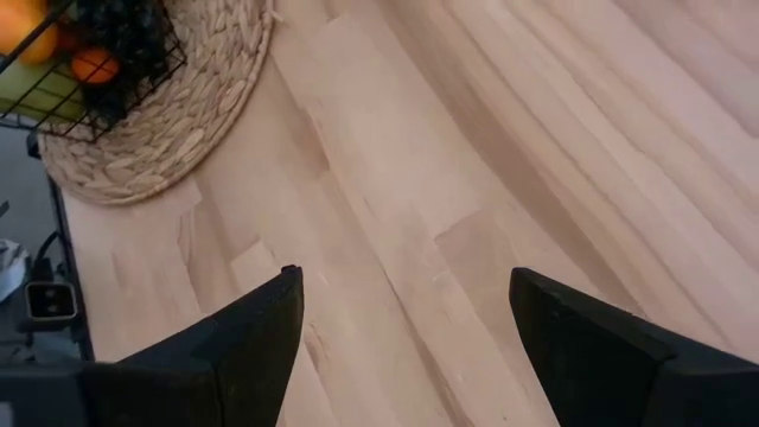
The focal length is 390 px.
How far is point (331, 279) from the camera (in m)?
0.329
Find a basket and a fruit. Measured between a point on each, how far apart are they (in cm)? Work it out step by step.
Basket: at (77, 90), depth ≈ 40.3 cm
Fruit: at (93, 63), depth ≈ 38.9 cm
Offset in the image plane ≈ 3.5 cm
Depth offset = 40.3 - 38.9 = 1.4 cm
Total distance = sqrt(offset in the image plane^2 + depth offset^2) = sqrt(3.5^2 + 1.4^2) = 3.8 cm
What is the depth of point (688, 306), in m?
0.238
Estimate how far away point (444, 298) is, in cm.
29.2
